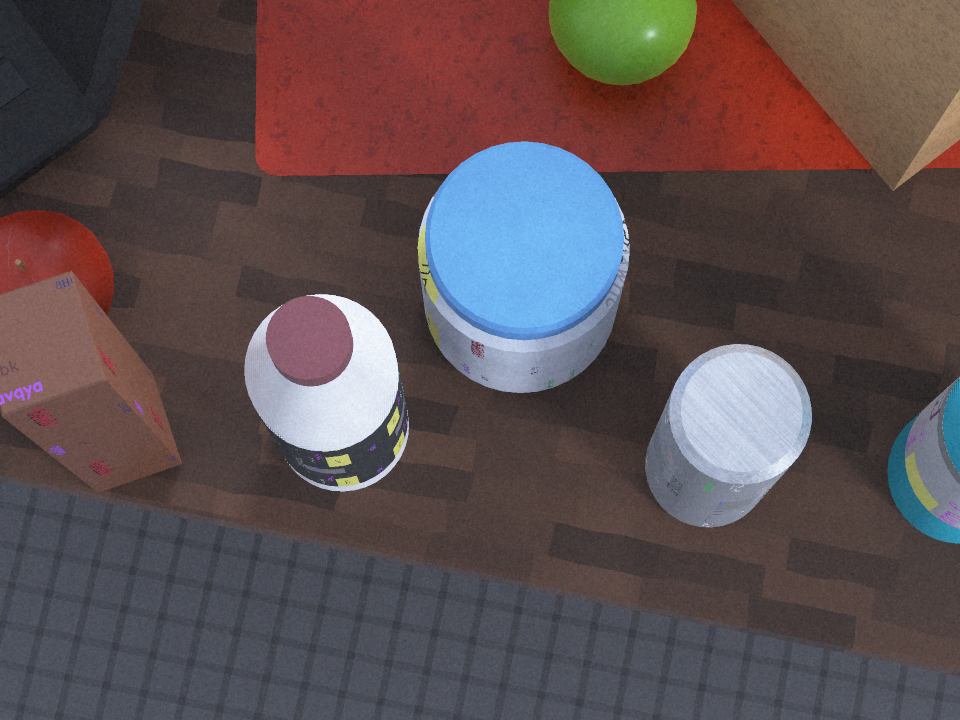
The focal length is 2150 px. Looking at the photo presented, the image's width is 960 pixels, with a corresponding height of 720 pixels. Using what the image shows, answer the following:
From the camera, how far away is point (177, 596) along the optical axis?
1.525 metres

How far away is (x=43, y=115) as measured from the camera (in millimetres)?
945

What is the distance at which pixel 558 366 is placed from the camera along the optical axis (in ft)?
2.896

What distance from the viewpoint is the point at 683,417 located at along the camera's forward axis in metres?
0.793

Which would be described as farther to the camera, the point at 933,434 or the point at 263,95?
the point at 263,95

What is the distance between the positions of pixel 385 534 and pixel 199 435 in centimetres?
9.2

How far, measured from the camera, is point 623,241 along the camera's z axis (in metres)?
0.832

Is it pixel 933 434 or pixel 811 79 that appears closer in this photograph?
pixel 933 434

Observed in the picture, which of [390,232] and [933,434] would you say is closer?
[933,434]

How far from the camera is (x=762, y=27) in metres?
0.955

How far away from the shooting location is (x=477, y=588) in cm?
152.5

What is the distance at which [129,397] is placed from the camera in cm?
80.0

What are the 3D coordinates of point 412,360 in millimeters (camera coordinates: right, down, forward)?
(-29, 0, 934)

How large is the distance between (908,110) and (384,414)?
0.250 m

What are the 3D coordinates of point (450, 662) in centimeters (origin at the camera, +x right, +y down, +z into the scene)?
(-2.1, 21.3, 151.5)

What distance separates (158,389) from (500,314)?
0.185 metres

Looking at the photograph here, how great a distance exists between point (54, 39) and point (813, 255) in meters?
0.344
